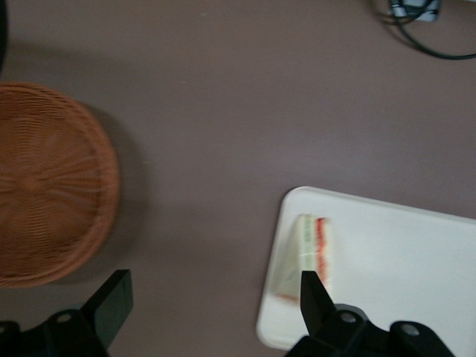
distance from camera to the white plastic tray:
0.471m.
